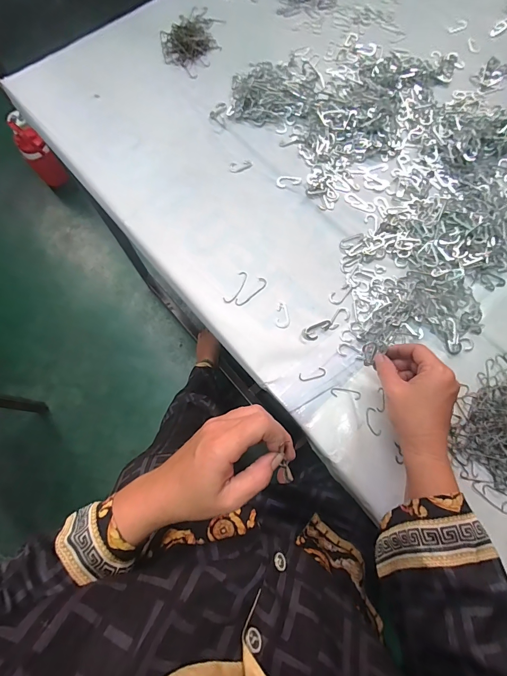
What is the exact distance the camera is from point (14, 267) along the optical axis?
147.9cm

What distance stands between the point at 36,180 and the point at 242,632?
191.4 centimetres

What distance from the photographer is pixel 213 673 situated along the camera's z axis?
0.191 m

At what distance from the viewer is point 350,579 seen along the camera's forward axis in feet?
1.239

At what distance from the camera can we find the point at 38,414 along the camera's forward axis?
119.7 centimetres

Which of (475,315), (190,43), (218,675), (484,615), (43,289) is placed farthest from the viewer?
(43,289)

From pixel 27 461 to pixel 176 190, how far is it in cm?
112.0

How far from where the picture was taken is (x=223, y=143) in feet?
1.785

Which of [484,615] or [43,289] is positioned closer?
[484,615]

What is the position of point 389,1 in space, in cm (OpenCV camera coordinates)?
(26.6, -65.8, 64.8)

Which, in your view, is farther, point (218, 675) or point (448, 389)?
point (448, 389)

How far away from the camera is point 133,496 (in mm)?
273

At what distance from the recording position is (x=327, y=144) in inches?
20.91

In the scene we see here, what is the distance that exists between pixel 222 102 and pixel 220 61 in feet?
0.340

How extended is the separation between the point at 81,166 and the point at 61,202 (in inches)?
50.44

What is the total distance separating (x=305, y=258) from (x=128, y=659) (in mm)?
434

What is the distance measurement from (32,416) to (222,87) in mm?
1225

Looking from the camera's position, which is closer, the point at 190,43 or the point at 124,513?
the point at 124,513

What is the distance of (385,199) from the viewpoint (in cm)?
50.4

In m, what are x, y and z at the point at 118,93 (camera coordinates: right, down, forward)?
(-0.240, -0.436, 0.589)

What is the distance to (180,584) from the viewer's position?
22.6cm

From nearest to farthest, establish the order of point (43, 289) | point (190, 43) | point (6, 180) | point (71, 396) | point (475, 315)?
point (475, 315) → point (190, 43) → point (71, 396) → point (43, 289) → point (6, 180)

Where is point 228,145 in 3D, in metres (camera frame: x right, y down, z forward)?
(-0.040, -0.315, 0.542)
